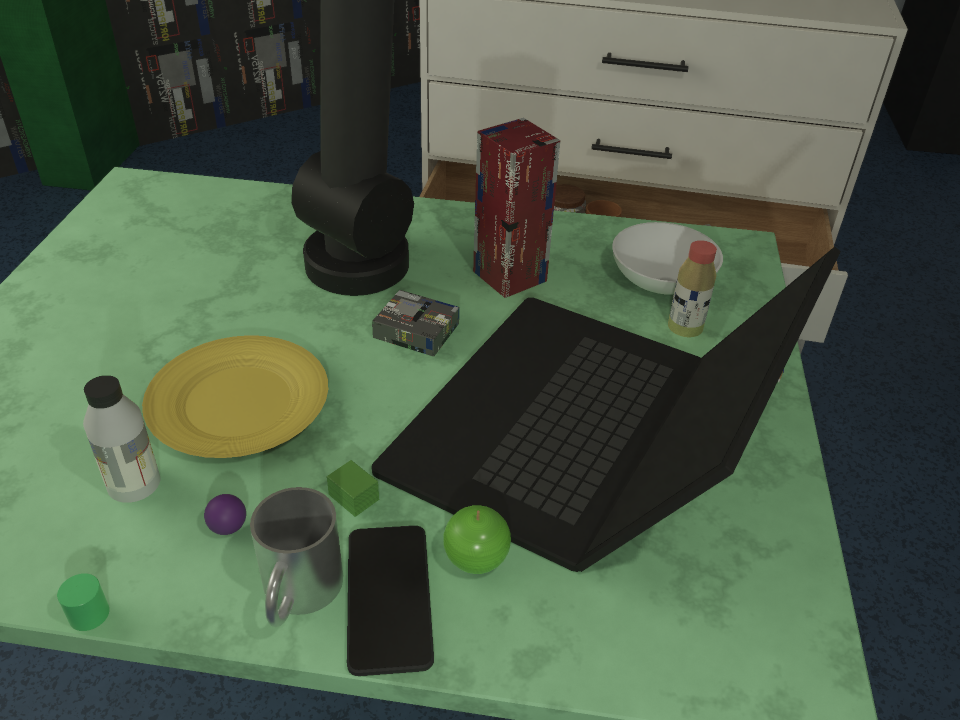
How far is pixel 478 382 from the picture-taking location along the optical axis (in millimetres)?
975

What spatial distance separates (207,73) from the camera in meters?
2.899

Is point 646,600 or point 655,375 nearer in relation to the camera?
point 646,600

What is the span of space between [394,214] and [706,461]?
0.552 metres

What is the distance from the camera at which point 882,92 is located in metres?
1.557

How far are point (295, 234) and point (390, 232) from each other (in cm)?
19.2

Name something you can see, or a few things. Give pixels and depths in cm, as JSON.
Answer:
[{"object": "mug", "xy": [298, 569], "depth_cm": 71.7}, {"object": "ball", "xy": [225, 514], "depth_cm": 79.7}]

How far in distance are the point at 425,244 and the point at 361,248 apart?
0.162 m

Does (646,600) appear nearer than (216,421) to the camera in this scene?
Yes

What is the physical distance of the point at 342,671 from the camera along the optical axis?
2.355ft

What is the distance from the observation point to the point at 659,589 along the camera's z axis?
0.788m

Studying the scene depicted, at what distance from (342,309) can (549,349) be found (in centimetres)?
26.5

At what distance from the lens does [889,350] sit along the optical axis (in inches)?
86.59

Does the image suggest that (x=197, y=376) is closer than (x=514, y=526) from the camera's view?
No

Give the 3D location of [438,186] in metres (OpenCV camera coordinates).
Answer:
(-0.089, -0.373, 1.892)

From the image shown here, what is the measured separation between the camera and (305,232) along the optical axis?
1222 mm

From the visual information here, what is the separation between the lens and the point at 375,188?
103.4cm

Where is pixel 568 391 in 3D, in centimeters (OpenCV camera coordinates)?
(9.7, 3.5, 96.7)
